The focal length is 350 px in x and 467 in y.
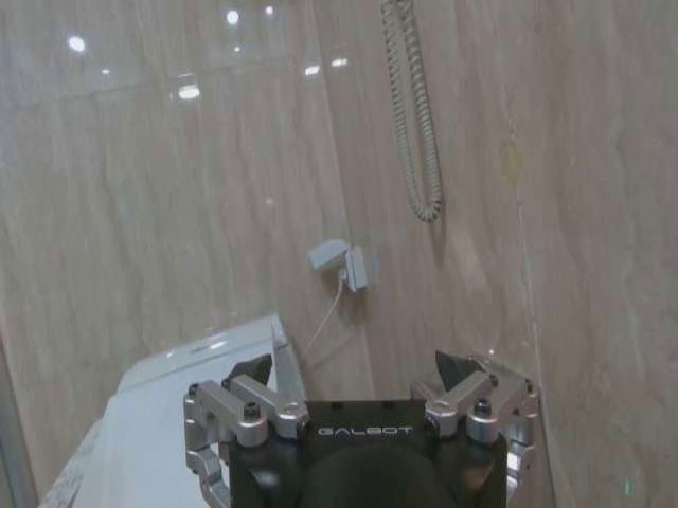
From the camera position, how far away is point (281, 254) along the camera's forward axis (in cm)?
99.3

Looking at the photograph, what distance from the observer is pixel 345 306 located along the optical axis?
40.90 inches

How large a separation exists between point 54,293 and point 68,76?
16.65 inches

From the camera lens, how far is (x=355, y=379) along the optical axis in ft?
3.449

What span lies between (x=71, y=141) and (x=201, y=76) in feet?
1.164

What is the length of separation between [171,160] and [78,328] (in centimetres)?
41.0

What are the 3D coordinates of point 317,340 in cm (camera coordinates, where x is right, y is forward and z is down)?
(-8.0, 102.8, 17.3)

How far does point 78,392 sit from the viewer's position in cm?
90.3

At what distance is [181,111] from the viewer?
93.3 centimetres

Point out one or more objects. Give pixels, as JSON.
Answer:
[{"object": "wall socket", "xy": [357, 269]}, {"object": "cord", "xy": [415, 116]}]

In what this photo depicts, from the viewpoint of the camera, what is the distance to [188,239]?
942mm

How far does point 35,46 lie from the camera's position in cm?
86.1

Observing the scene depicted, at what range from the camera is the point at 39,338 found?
88.1cm

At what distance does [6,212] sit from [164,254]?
15.73 inches

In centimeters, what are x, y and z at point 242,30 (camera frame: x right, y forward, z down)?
(-28.7, 95.7, -48.9)
